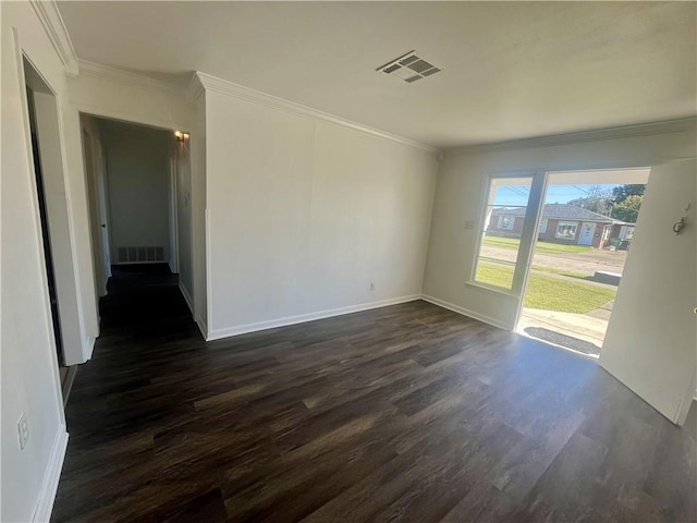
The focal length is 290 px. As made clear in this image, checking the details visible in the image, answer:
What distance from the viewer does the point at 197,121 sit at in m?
2.99

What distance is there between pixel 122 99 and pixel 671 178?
525 cm

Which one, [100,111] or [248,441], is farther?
[100,111]

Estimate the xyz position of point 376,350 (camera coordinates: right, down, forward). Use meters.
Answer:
(0.31, 0.99, 3.24)

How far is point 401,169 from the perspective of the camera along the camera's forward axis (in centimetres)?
445

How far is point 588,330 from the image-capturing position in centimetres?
404

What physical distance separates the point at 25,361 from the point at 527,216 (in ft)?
15.7

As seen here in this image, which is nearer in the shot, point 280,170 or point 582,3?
point 582,3

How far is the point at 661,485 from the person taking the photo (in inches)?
70.2

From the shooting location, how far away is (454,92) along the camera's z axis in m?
2.55

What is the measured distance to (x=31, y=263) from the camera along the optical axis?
143 centimetres

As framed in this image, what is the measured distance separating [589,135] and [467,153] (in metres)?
1.52

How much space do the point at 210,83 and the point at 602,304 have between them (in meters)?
5.39

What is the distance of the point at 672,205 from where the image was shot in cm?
265

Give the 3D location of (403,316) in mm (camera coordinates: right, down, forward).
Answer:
(833, 833, 4379)

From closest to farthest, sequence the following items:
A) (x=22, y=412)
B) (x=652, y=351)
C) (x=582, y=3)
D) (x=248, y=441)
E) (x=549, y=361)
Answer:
(x=22, y=412), (x=582, y=3), (x=248, y=441), (x=652, y=351), (x=549, y=361)

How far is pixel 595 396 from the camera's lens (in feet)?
8.75

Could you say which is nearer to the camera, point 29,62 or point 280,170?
point 29,62

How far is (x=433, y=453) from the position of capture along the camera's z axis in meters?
1.89

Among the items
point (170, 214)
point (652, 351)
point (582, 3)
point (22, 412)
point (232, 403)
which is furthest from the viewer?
point (170, 214)

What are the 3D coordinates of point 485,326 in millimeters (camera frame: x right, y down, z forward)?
(1983, 940, 4195)

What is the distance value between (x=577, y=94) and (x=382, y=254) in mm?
2877

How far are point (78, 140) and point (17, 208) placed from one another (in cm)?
202
